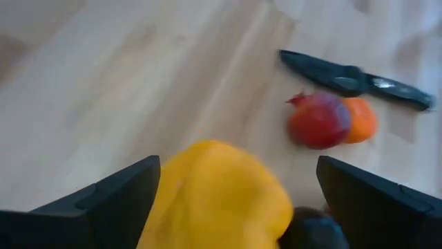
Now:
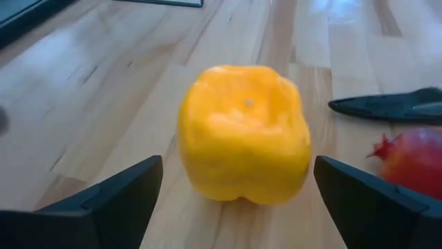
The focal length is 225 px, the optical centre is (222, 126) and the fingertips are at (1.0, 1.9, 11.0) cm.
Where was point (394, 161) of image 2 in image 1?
[299, 110]
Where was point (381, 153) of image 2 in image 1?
[295, 103]
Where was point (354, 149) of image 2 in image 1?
[280, 95]
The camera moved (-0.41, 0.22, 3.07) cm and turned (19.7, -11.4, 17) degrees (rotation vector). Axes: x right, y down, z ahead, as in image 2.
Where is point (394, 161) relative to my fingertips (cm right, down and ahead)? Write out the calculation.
Match in image 1: (299, 110)
Lens distortion: small
Corrected for the turn = (299, 110) rotated by (-19.7, 11.4, -17) degrees = (358, 158)
Shift in x = 358 - 394 = -36 px
Pixels from centre = 358 - 222 = 136 px
Depth = (focal length * move right - pixels from centre * move ahead) / shift = (225 * (-0.41) - 136 * 3.07) / (-36) = (-92.25 - 417.52) / (-36) = -509.77 / (-36) = 14.2 cm
Right of the camera = (x - centre x) * depth / focal length = (394 - 222) * 14.2 / 225 = 10.9 cm
Down from the camera = (y - centre y) * depth / focal length = (161 - 126) * 14.2 / 225 = 2.2 cm
From the fingertips = (right, down, depth) - fingertips = (10.9, 2.2, 14.2) - (1.0, 1.9, 11.0) = (9.9, 0.3, 3.2) cm
If I closed now, would that point be between the fingertips? no
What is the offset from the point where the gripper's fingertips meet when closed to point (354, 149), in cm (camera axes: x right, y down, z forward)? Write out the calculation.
Match in image 1: (280, 95)
Lens distortion: small
Corrected for the turn = (280, 95) rotated by (-19.7, 11.4, -17) degrees = (330, 149)
Shift in x = 330 - 354 = -24 px
Pixels from centre = 330 - 222 = 108 px
Depth = (focal length * move right - pixels from centre * move ahead) / shift = (225 * (-0.41) - 108 * 3.07) / (-24) = (-92.25 - 331.56) / (-24) = -423.81 / (-24) = 17.7 cm
Right of the camera = (x - centre x) * depth / focal length = (354 - 222) * 17.7 / 225 = 10.4 cm
Down from the camera = (y - centre y) * depth / focal length = (149 - 126) * 17.7 / 225 = 1.8 cm
From the fingertips = (right, down, depth) - fingertips = (10.4, 1.8, 17.7) - (1.0, 1.9, 11.0) = (9.4, -0.1, 6.7) cm
If I closed now, would that point be between the fingertips? no
